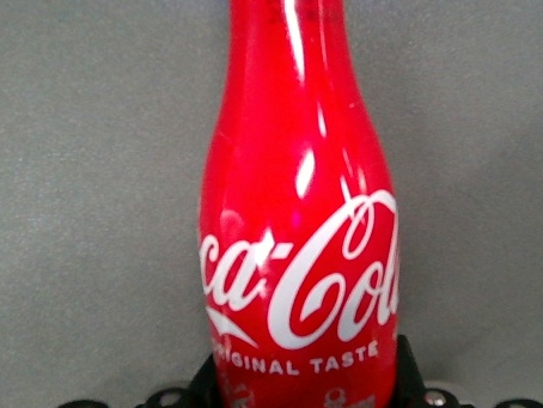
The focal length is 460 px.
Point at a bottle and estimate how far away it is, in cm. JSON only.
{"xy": [299, 221], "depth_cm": 9.5}
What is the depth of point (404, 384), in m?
0.116
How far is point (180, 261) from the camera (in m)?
0.147
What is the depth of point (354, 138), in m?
0.101
